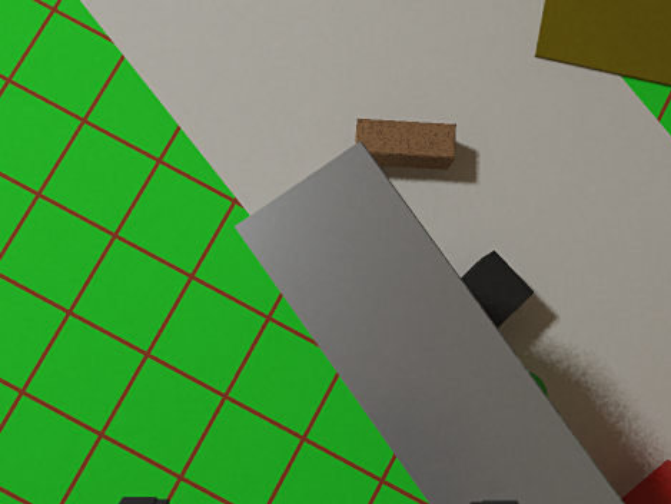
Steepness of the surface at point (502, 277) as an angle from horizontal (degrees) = 0
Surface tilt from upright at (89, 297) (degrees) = 90
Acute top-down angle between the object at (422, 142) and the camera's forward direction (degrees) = 87
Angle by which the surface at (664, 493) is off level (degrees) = 90
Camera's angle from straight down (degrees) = 8
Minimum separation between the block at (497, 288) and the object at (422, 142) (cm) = 5.2
